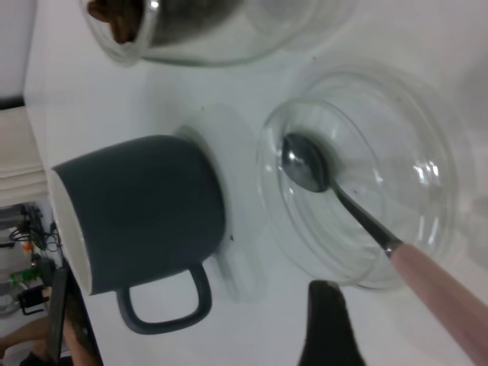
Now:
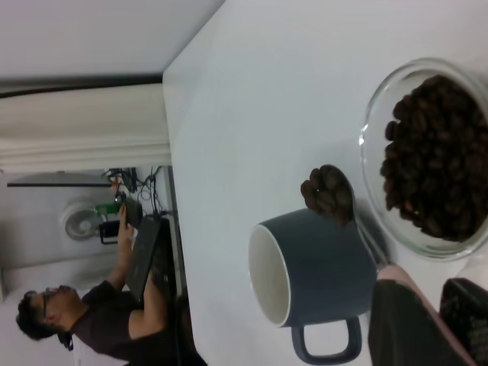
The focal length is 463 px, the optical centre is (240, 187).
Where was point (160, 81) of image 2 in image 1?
[22, 104]
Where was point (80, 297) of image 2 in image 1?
out of view
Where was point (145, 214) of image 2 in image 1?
[57, 268]
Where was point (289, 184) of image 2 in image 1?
hidden
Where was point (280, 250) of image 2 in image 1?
[65, 187]
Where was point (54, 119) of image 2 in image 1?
out of view
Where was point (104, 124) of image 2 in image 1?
out of view
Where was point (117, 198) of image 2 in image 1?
[33, 262]
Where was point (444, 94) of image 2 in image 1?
out of view
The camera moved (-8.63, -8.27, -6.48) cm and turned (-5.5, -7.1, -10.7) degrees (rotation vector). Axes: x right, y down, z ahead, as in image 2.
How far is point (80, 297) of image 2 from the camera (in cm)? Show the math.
Match in image 1: out of view, so can't triangulate
Estimated depth ≈ 213.6 cm
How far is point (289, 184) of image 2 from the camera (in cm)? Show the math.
Match in image 1: hidden, so can't triangulate
Estimated depth ≈ 48.5 cm
